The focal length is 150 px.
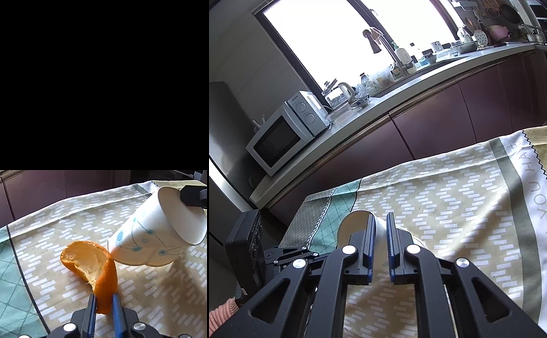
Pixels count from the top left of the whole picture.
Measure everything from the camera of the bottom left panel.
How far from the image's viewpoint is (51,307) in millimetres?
128

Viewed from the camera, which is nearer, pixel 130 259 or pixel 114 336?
pixel 114 336

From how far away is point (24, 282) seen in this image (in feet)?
0.47

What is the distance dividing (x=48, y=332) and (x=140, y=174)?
1664mm

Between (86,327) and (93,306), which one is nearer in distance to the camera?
(86,327)

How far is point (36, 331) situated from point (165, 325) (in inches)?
4.60

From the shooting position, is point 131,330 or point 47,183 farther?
point 47,183

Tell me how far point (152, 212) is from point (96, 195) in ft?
0.64

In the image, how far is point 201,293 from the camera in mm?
146

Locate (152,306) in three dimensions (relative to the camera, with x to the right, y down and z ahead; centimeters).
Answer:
(4.8, 5.1, 13.5)

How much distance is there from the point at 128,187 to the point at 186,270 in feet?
0.74

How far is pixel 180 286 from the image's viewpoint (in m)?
0.15

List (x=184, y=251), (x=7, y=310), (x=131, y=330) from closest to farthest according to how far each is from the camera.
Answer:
(x=131, y=330)
(x=7, y=310)
(x=184, y=251)

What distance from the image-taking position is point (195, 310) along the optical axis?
0.434 feet

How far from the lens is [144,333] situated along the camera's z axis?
0.07 m

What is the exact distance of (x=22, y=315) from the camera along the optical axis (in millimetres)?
119

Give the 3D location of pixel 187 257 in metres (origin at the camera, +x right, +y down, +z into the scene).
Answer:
(0.115, 0.004, 0.185)

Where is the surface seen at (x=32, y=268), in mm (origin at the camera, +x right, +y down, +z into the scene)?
(-80, 16, 157)

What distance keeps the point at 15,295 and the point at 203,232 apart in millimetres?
182

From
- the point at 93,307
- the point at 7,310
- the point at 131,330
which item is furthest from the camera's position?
the point at 7,310

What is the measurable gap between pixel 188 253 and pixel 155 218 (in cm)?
12.8

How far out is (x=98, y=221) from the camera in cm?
22.3

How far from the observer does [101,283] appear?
0.11 meters
